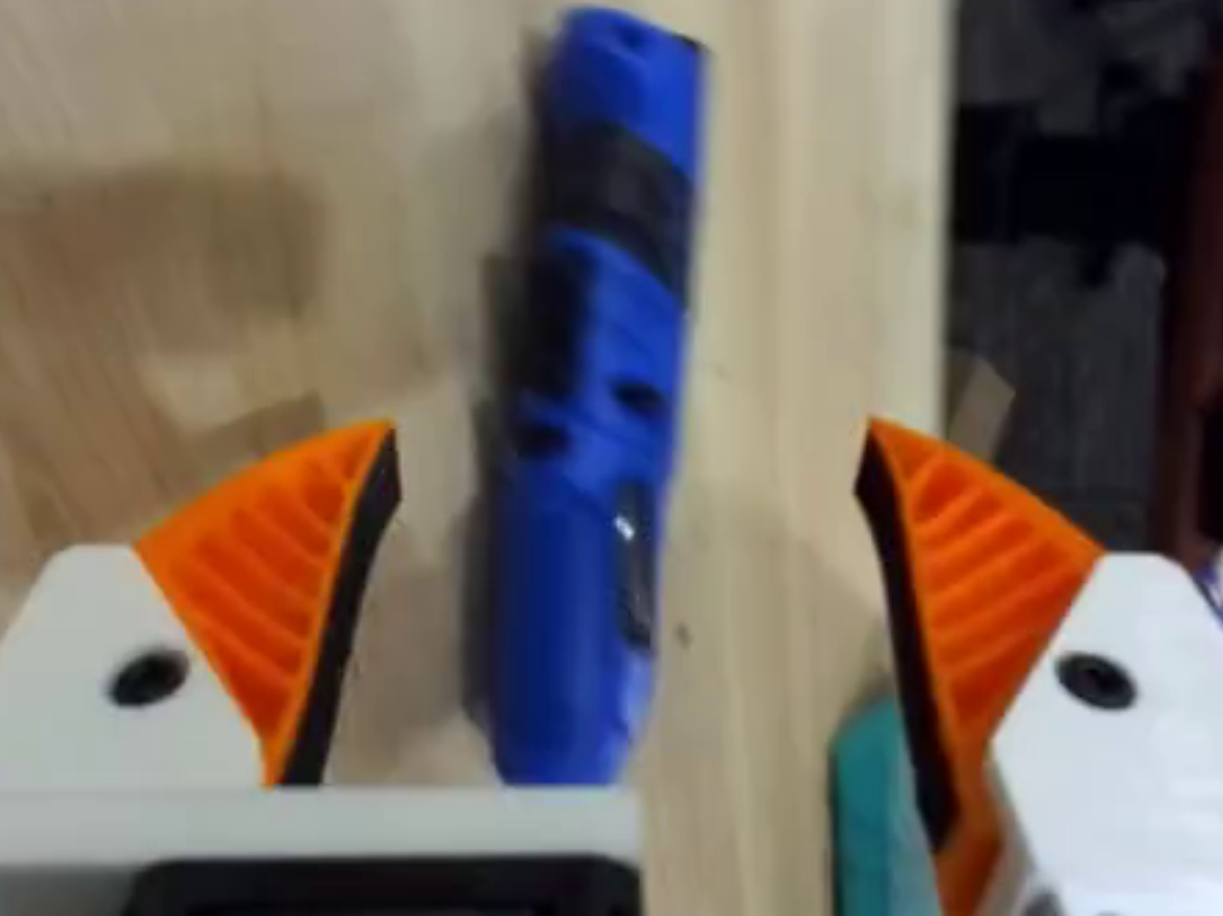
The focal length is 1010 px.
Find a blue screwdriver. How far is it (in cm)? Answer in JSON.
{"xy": [599, 419], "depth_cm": 19.9}
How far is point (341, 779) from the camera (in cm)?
22.3
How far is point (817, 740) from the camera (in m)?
0.355
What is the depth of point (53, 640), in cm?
12.9
